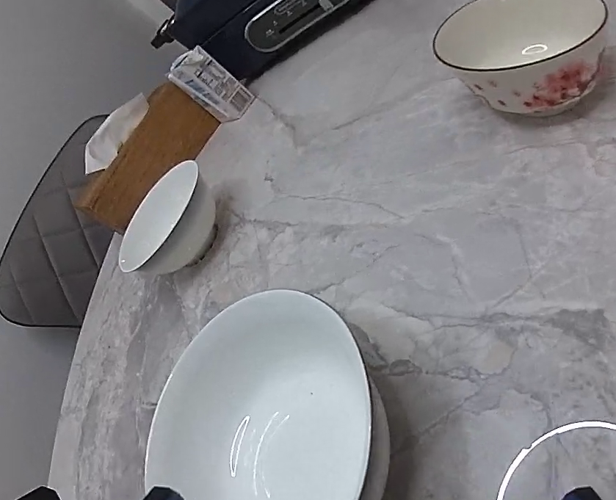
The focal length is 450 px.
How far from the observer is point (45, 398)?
867 mm

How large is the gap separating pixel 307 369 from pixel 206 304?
0.505ft

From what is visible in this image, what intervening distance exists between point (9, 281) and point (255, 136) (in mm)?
634

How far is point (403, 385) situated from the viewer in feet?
0.697

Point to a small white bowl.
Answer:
(164, 219)

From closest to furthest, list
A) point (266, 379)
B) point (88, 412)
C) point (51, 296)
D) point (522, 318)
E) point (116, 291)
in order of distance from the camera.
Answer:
point (522, 318) → point (266, 379) → point (88, 412) → point (116, 291) → point (51, 296)

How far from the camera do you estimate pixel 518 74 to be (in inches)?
8.02

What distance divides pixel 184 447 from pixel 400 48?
0.389m

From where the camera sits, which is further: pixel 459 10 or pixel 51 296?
pixel 51 296

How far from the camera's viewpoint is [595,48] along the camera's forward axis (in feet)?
0.614

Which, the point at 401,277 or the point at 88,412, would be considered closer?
the point at 401,277

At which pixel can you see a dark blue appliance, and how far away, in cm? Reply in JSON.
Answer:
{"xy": [281, 1], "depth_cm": 50.1}

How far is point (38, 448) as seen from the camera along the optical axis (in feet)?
2.642

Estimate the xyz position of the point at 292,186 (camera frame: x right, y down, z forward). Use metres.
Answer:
(-0.014, -0.054, 0.378)

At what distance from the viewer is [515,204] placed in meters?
0.228

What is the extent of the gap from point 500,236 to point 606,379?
97mm

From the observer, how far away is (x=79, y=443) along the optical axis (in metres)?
0.422

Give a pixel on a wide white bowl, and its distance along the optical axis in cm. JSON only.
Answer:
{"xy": [260, 440], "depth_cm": 24.2}

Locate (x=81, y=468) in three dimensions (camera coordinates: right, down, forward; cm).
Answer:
(-25.0, 21.1, 39.4)

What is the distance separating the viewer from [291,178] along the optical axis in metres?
0.385

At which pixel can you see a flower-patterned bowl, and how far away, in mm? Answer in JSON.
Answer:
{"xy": [524, 45], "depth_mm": 266}
